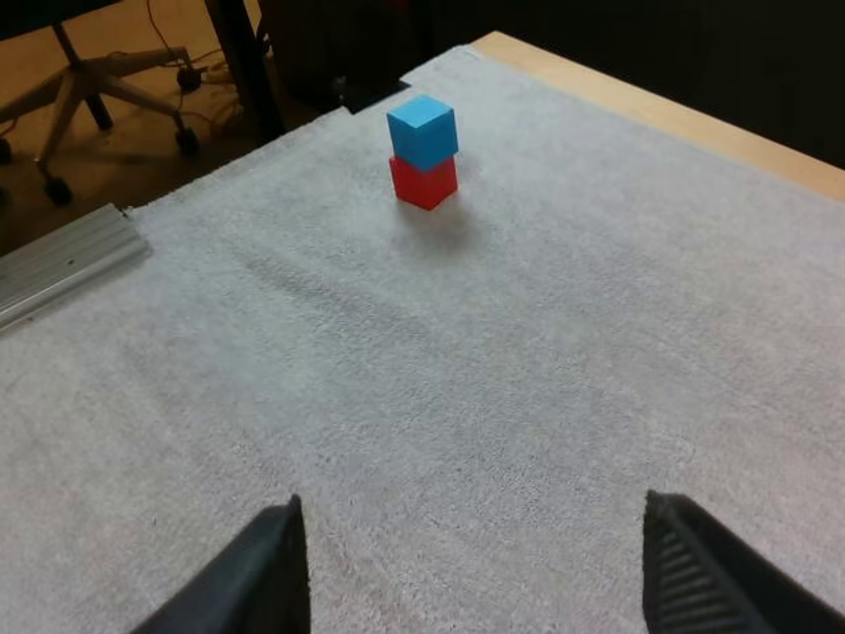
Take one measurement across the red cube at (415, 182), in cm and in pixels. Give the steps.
True size ≈ 5.4 cm
Edges: (393, 182), (456, 183)
Apparent size = sqrt((456 - 393)^2 + (183 - 182)^2) = 63 px
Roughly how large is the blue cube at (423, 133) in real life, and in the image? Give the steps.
True size ≈ 5.7 cm
Edges: (416, 98), (431, 167)
Apparent size = sqrt((431 - 416)^2 + (167 - 98)^2) = 71 px
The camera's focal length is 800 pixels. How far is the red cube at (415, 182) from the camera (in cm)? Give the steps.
Depth = focal length * true size / apparent size = 800 * 5.4 / 63 = 68.6 cm
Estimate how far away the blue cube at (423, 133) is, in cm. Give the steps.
Depth = focal length * true size / apparent size = 800 * 5.7 / 71 = 64.2 cm
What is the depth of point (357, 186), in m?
0.71
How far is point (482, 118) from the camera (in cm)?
76.8
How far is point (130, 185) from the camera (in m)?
2.10
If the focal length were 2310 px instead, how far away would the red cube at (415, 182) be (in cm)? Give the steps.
Depth = focal length * true size / apparent size = 2310 * 5.4 / 63 = 198.0 cm
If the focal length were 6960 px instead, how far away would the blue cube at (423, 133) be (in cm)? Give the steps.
Depth = focal length * true size / apparent size = 6960 * 5.7 / 71 = 558.8 cm
